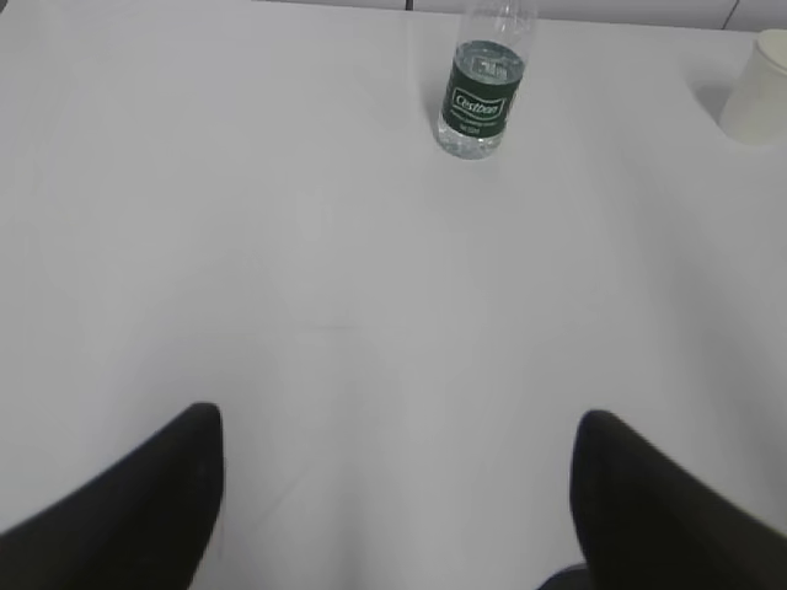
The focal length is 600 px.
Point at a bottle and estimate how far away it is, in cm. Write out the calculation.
Position in the image: (498, 27)
Opposite edges: (453, 68), (518, 84)
Size in pixels = √((518 − 453)² + (84 − 68)²) = 67 px
Physical size ≈ 5.2 cm
Distance from the camera = focal length × physical size ÷ size in pixels = 600 × 5.2 ÷ 67 = 46.6 cm
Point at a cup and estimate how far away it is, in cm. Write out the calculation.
Position in the image: (753, 119)
Opposite edges: (753, 51), (753, 144)
Size in pixels = 144 − 51 = 93 px
Physical size ≈ 8.5 cm
Distance from the camera = focal length × physical size ÷ size in pixels = 600 × 8.5 ÷ 93 = 54.8 cm
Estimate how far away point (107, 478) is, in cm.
8.8
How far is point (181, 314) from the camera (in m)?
0.392
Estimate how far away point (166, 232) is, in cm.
43.5
